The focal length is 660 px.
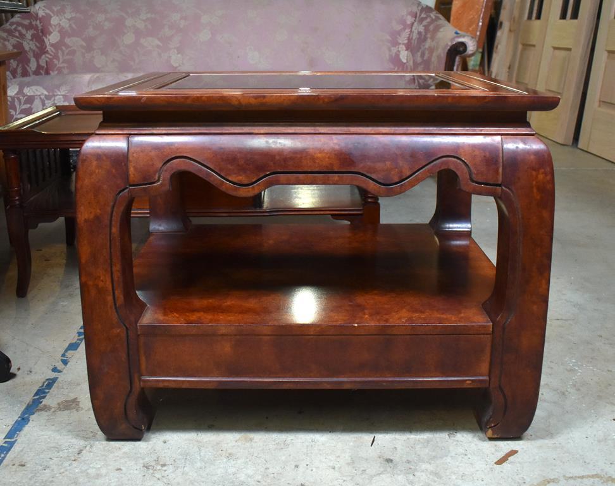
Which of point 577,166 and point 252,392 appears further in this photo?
point 577,166

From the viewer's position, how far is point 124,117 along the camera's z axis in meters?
1.12

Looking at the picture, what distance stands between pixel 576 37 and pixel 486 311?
3.61m

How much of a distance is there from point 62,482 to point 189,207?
3.54ft

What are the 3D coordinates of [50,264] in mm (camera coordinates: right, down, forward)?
(-851, 72, 2193)

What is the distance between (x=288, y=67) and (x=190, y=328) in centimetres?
254

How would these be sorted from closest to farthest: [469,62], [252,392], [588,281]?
[252,392] < [588,281] < [469,62]

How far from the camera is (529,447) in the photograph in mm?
1237

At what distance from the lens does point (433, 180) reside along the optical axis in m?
3.50

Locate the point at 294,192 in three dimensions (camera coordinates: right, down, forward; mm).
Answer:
(-44, -172, 2266)

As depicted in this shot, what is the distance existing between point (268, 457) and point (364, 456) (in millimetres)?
175

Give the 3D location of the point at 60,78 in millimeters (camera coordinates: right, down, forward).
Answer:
(-1099, -730, 2947)

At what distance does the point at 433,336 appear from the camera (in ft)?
3.91

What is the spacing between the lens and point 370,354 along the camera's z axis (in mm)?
1201

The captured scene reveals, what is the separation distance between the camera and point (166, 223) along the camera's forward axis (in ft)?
5.53

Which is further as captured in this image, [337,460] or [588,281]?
[588,281]

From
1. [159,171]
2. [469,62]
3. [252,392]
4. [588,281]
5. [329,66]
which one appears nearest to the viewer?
[159,171]

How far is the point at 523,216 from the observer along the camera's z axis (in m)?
1.10

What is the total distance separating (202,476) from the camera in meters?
1.15

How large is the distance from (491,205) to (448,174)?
1378 mm

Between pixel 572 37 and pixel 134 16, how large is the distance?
278 centimetres

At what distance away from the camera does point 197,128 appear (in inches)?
43.5

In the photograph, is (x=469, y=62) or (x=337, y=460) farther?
(x=469, y=62)
